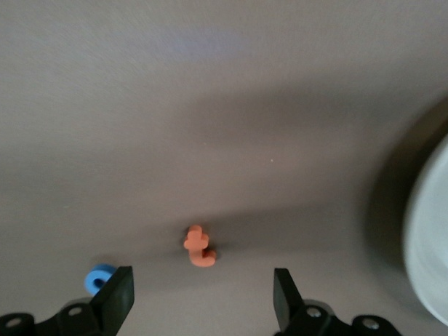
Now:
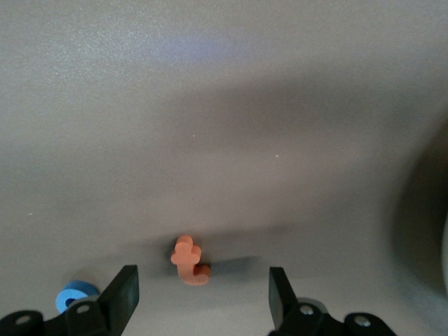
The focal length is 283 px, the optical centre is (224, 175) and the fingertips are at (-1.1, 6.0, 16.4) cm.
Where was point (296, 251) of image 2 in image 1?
[288, 233]
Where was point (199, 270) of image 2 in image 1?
[207, 254]
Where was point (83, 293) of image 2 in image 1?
[108, 274]
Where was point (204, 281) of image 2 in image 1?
[211, 263]
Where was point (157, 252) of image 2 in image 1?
[172, 238]
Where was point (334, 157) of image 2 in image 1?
[321, 153]
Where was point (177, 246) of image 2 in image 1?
[189, 234]
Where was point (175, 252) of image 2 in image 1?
[187, 239]
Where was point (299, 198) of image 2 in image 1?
[291, 189]
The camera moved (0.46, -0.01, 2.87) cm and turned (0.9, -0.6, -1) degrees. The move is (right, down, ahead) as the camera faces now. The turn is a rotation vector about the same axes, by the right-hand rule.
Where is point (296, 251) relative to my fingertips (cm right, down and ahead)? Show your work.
In image 1: (288, 233)
Lens distortion: small
Corrected for the turn = (288, 233) rotated by (-0.9, 0.6, 1) degrees = (290, 239)
Shift in y = 239 - 251 = -12 px
Pixels from centre = 239 - 175 = 64 px
Depth = (focal length * move down - pixels from centre * move ahead) / shift = (283 * (-0.01) - 64 * 2.87) / (-12) = (-2.83 - 183.68) / (-12) = -186.51 / (-12) = 15.5 cm
Right of the camera = (x - centre x) * depth / focal length = (296 - 224) * 15.5 / 283 = 3.9 cm
Down from the camera = (y - centre y) * depth / focal length = (251 - 175) * 15.5 / 283 = 4.2 cm
From the fingertips = (right, down, depth) - fingertips = (3.9, 4.2, 15.5) - (-1.1, 6.0, 16.4) = (5.0, -1.8, -0.9) cm
Between the fingers? no
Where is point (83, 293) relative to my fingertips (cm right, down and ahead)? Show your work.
In image 1: (108, 274)
Lens distortion: small
Corrected for the turn = (108, 274) rotated by (-0.9, 0.6, 1) degrees = (109, 277)
Shift in x = 109 - 83 = 26 px
Pixels from centre = 109 - 224 = -115 px
Depth = (focal length * move right - pixels from centre * move ahead) / shift = (283 * 0.46 - (-115) * 2.87) / 26 = (130.18 - (-330.05)) / 26 = 460.23 / 26 = 17.7 cm
Right of the camera = (x - centre x) * depth / focal length = (83 - 224) * 17.7 / 283 = -8.8 cm
Down from the camera = (y - centre y) * depth / focal length = (293 - 175) * 17.7 / 283 = 7.4 cm
From the fingertips = (right, down, depth) - fingertips = (-8.8, 7.4, 17.7) - (-1.1, 6.0, 16.4) = (-7.7, 1.4, 1.3) cm
Between the fingers? no
